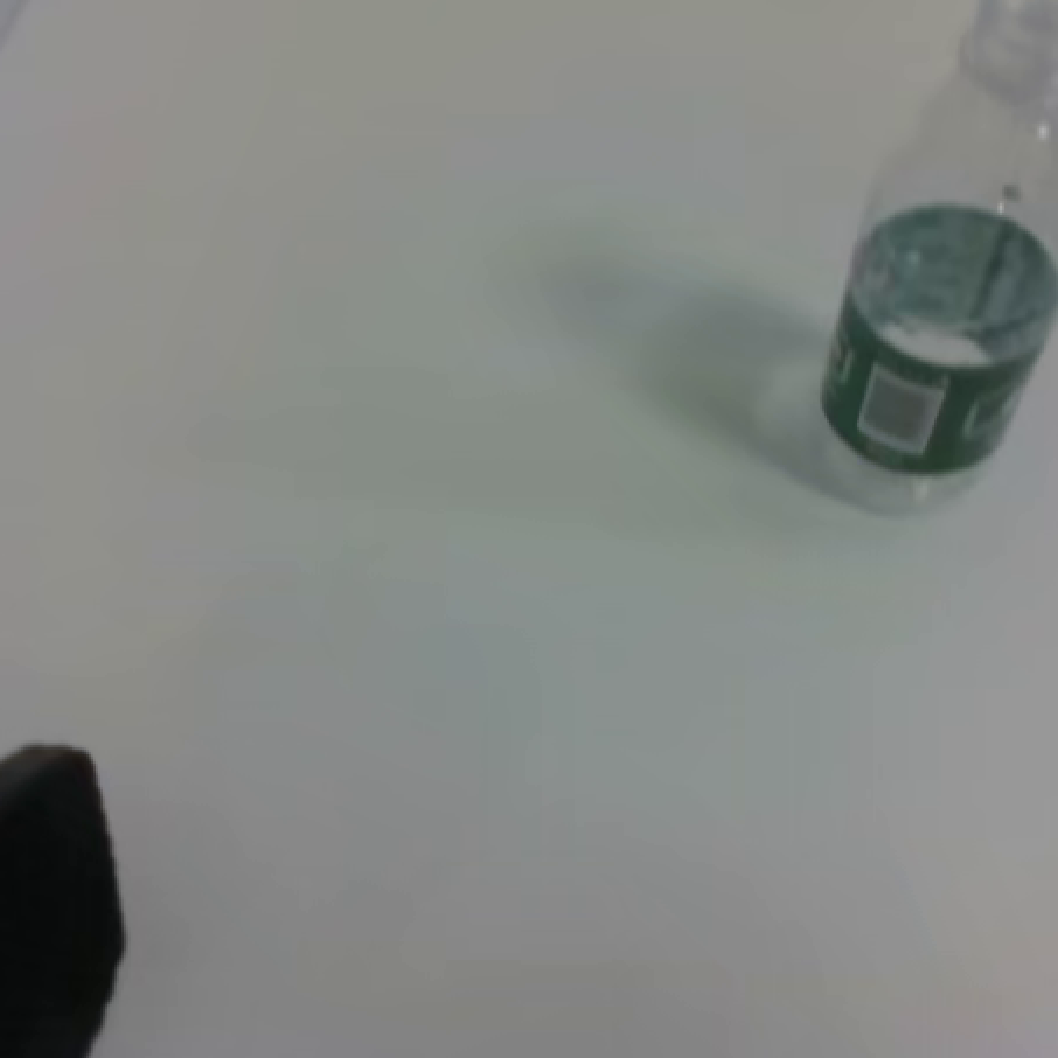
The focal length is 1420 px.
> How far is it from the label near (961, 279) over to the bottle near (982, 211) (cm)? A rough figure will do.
Looks like 2 centimeters.
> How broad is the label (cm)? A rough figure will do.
Somewhere near 5 centimeters.
